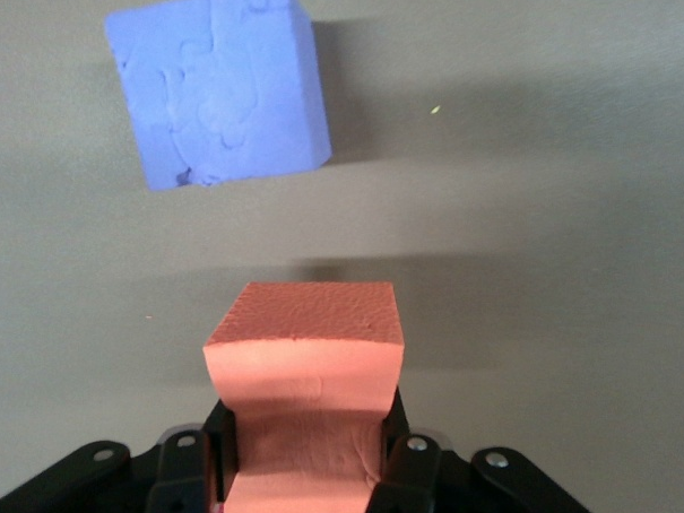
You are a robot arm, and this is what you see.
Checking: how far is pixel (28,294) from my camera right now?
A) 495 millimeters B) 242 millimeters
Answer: B) 242 millimeters
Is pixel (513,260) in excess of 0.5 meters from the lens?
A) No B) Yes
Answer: A) No
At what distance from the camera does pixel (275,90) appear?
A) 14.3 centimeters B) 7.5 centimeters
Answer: A) 14.3 centimeters
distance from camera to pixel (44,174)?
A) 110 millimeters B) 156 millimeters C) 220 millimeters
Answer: C) 220 millimeters
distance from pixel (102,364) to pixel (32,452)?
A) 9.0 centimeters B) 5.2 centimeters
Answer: A) 9.0 centimeters
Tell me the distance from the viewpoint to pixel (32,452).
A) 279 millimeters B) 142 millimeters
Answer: A) 279 millimeters
